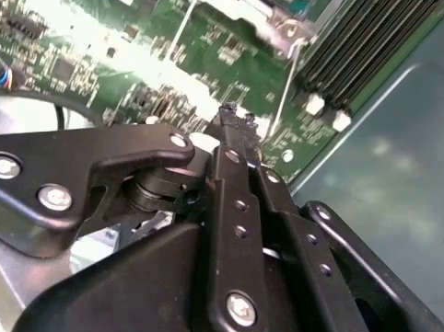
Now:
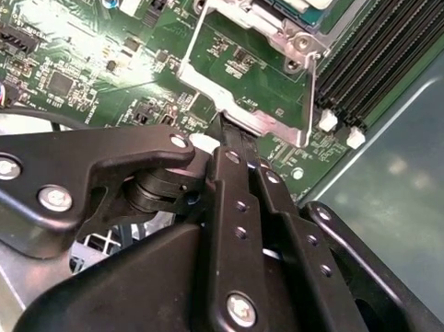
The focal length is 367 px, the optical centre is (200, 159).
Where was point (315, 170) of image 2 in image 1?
[304, 153]
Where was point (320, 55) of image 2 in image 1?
[307, 42]
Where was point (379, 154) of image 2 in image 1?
[364, 137]
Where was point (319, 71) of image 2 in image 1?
[307, 57]
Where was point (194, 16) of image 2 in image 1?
[188, 5]
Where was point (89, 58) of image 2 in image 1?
[90, 45]
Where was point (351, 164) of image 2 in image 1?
[338, 146]
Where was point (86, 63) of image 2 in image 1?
[87, 50]
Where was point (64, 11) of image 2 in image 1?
[66, 0]
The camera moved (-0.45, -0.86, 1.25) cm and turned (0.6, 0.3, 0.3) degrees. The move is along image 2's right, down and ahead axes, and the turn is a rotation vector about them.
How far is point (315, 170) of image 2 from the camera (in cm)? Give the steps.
In image 1: (304, 153)
Lens distortion: small
Corrected for the turn = (304, 153) rotated by (-0.6, -0.3, -0.3) degrees = (302, 156)
Shift in y = 156 - 170 = -14 px
Pixels from centre = 156 - 159 = -3 px
Depth = (focal length × move down - pixels from centre × move ahead) / shift = (367 × (-0.86) - (-3) × 1.25) / (-14) = (-315.62 - (-3.75)) / (-14) = -311.87 / (-14) = 22.3 cm
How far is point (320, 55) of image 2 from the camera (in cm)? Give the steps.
In image 1: (307, 42)
Lens distortion: small
Corrected for the turn = (307, 42) rotated by (-0.6, -0.3, -0.3) degrees = (304, 46)
Shift in x = 304 - 320 = -16 px
Pixels from centre = 304 - 200 = 104 px
Depth = (focal length × move right - pixels from centre × move ahead) / shift = (367 × (-0.45) - 104 × 1.25) / (-16) = (-165.15 - 130) / (-16) = -295.15 / (-16) = 18.4 cm
